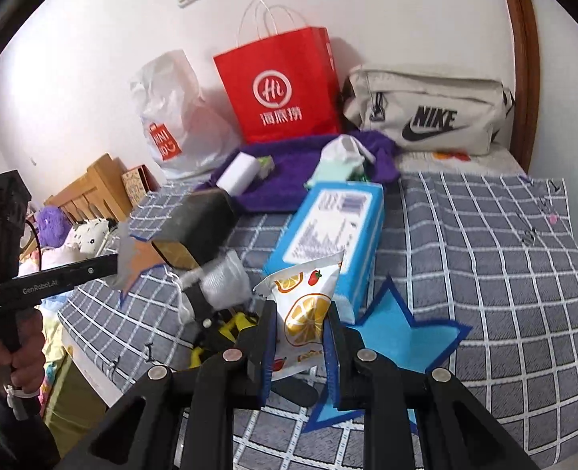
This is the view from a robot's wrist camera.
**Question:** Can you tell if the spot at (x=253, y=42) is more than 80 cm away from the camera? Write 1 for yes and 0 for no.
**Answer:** 0

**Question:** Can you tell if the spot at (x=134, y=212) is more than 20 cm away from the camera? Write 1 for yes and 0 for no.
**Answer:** 1

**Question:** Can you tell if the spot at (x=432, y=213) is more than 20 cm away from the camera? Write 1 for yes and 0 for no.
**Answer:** 1

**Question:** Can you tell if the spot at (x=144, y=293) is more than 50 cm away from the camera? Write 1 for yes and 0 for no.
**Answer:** 0

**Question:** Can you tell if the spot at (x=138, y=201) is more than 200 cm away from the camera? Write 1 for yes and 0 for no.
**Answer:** 0

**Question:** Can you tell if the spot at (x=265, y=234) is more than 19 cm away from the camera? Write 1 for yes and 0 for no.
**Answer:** 1

